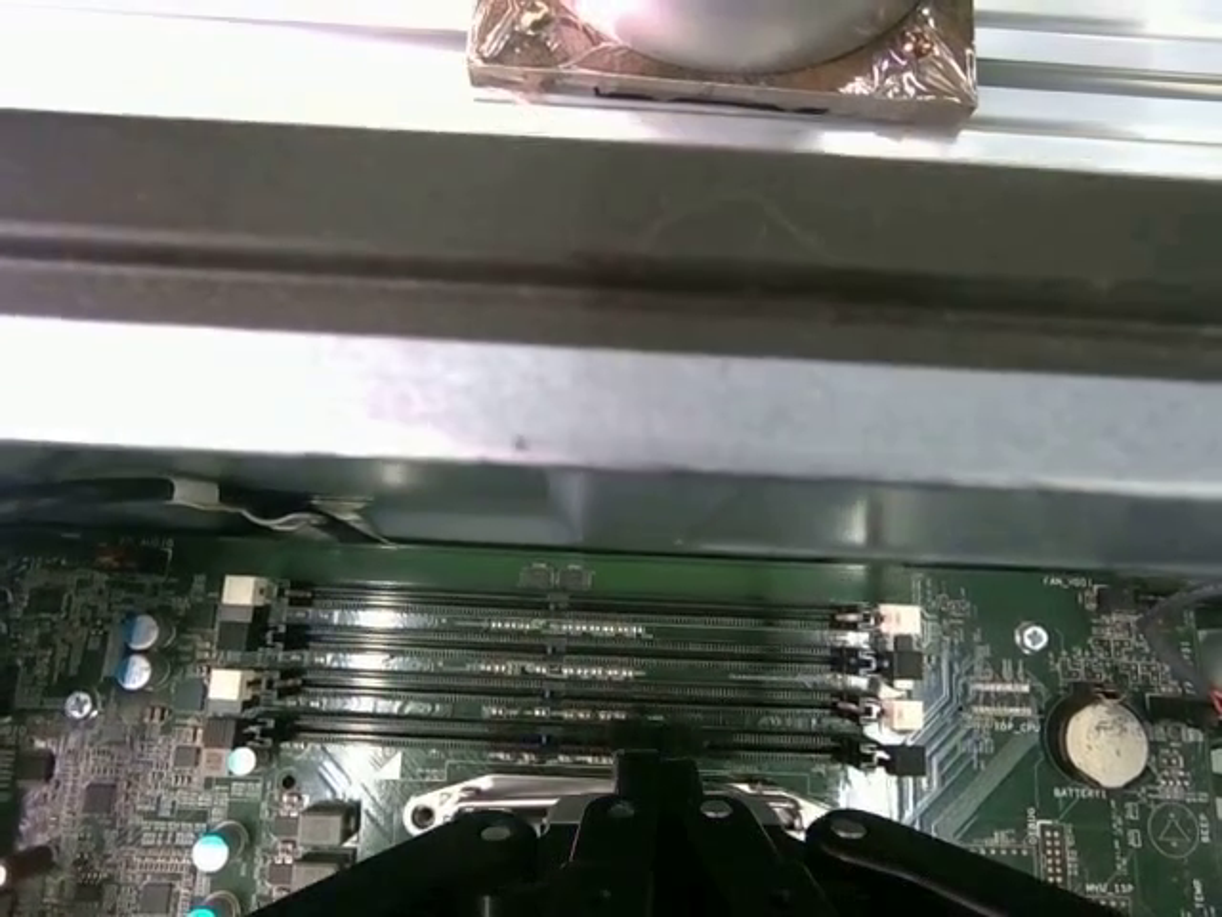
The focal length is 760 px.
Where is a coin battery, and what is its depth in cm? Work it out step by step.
Position in the image: (1093, 742)
Endpoints: (1073, 712), (1138, 777)
Size in the image = sqrt((1138 - 1073)^2 + (777 - 712)^2) = 92 px
Physical size: about 2.1 cm
Depth = focal length * physical size / size in the image = 760 * 2.1 / 92 = 17.3 cm
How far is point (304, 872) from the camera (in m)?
0.167
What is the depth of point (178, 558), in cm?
18.7
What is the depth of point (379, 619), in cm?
18.4
